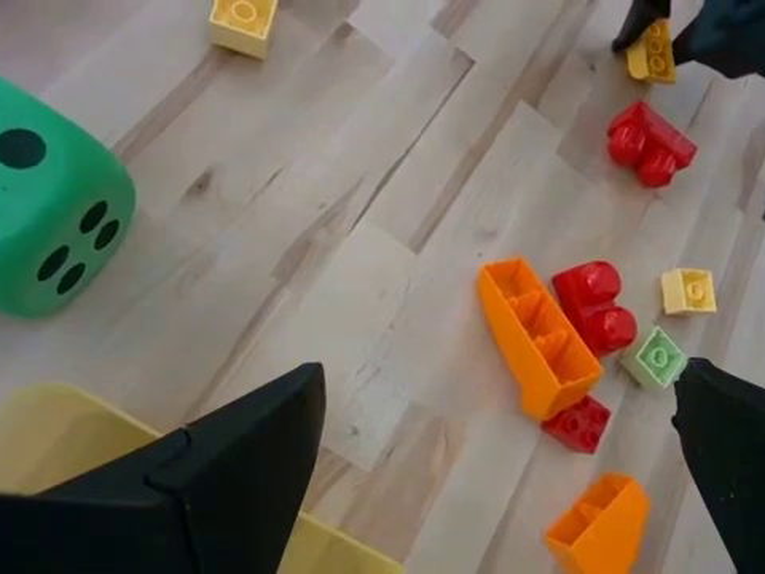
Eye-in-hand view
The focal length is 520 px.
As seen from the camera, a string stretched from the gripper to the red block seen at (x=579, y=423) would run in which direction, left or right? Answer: right
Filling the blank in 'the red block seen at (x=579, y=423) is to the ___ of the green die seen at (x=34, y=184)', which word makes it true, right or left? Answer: right
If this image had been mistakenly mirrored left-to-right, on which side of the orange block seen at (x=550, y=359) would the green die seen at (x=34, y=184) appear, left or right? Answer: right
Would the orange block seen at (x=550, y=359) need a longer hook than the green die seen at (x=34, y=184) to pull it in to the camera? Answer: yes
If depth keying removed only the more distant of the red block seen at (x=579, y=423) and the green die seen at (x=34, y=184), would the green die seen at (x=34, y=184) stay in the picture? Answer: yes
